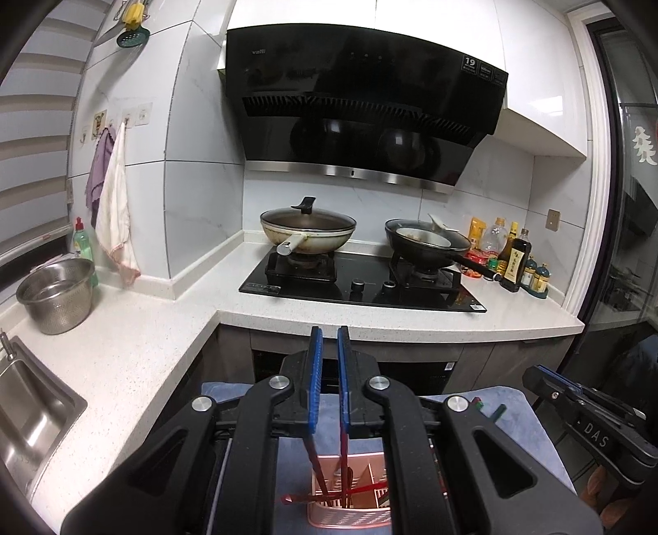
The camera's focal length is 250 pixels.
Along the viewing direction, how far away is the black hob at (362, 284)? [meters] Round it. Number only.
0.71
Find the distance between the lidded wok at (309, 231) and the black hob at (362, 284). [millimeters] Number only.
213
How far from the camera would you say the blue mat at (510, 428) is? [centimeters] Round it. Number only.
33
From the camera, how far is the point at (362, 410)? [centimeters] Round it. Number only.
7
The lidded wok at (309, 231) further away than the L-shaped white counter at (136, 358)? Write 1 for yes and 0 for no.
1
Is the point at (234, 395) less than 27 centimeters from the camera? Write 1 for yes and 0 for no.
0
